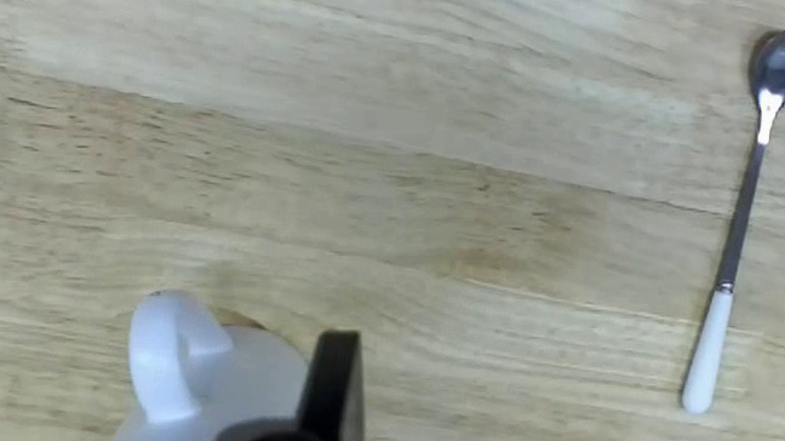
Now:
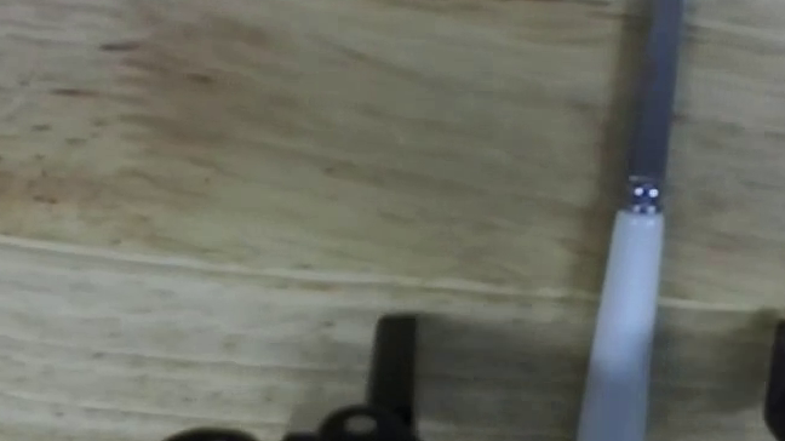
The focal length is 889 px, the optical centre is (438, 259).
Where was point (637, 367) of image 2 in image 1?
[715, 354]
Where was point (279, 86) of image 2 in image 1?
[594, 233]
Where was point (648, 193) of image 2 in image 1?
[727, 285]
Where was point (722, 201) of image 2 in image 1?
[754, 291]
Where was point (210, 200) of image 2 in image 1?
[558, 273]
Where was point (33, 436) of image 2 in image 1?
[462, 364]
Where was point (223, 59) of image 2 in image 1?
[576, 222]
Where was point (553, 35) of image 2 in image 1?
[699, 224]
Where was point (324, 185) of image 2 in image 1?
[603, 271]
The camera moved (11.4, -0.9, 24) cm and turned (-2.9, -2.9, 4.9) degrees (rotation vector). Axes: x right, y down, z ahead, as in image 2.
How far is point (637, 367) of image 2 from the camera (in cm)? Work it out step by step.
Match in image 1: (715, 354)
Lens distortion: small
Without the rotation = (715, 354) rotated by (2.9, 2.9, -4.9) degrees = (769, 284)
Disparity in x = 769 - 637 = 132 px
Pixels from centre = 769 - 438 = 331 px
Depth = (focal length × move right - pixels from centre × move ahead) / disparity = (889 × 11.4 - 331 × 24) / 132 = (10134.6 - 7944) / 132 = 2190.6 / 132 = 16.6 cm
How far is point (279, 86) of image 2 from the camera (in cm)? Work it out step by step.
Match in image 1: (594, 233)
Lens distortion: small
Without the rotation = (594, 233) rotated by (2.9, 2.9, -4.9) degrees = (637, 172)
Disparity in x = 637 - 279 = 358 px
Pixels from centre = 637 - 438 = 199 px
Depth = (focal length × move right - pixels from centre × move ahead) / disparity = (889 × 11.4 - 199 × 24) / 358 = (10134.6 - 4776) / 358 = 5358.6 / 358 = 15.0 cm
